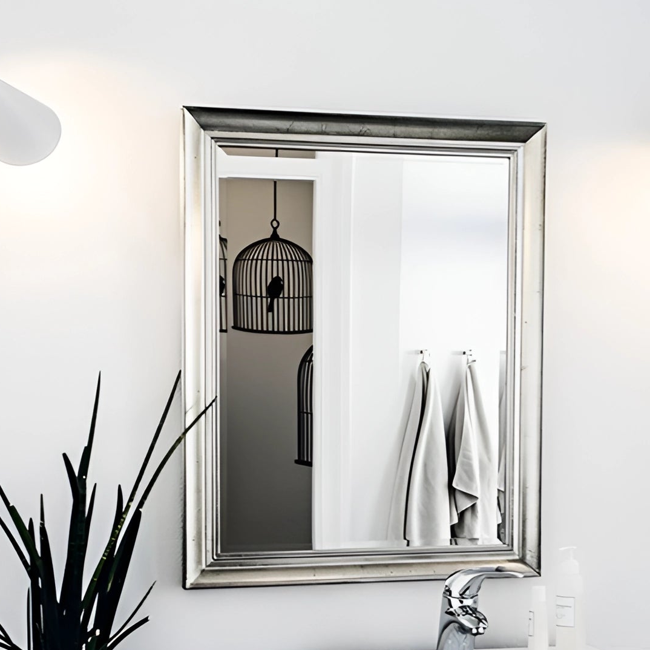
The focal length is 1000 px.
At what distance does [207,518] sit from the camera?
1.53 meters

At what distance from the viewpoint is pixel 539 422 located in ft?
5.27

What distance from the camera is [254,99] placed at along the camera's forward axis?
1.59 m

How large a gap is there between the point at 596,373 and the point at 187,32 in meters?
0.85

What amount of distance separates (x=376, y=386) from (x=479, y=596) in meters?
0.38

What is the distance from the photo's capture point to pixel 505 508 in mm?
1612

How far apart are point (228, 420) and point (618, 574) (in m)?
0.70

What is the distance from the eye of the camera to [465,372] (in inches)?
63.5

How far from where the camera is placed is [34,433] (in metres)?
1.51

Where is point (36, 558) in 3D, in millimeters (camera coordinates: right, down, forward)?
(-389, 315, 1355)

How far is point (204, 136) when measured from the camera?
1.56m

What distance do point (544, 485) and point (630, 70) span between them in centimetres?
71

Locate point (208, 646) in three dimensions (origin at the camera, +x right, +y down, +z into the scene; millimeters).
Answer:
(-181, 497, 1535)

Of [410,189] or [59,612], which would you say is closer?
[59,612]

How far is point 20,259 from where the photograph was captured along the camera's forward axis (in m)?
1.52

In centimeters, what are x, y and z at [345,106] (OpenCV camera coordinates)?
(3, -34, 161)

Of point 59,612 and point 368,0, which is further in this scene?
point 368,0

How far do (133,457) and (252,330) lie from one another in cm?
26

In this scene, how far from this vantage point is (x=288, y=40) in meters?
1.60

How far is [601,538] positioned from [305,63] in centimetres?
91
